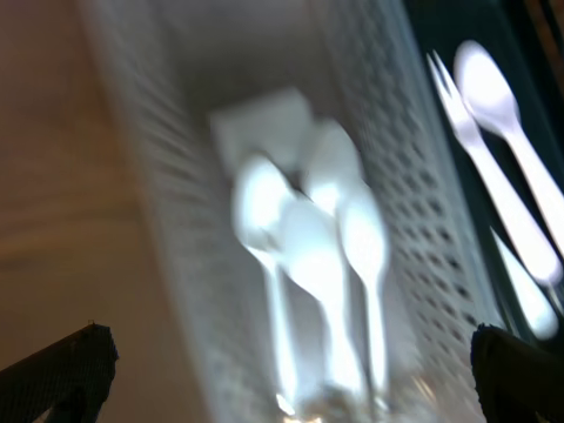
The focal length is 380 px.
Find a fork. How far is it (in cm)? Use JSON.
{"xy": [532, 244], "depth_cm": 24.6}
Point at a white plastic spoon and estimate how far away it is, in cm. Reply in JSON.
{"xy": [490, 101], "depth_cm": 24.4}
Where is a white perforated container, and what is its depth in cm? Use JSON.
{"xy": [197, 54], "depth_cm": 24.6}
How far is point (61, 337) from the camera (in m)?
0.240
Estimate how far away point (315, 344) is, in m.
0.247
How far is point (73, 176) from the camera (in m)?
0.242
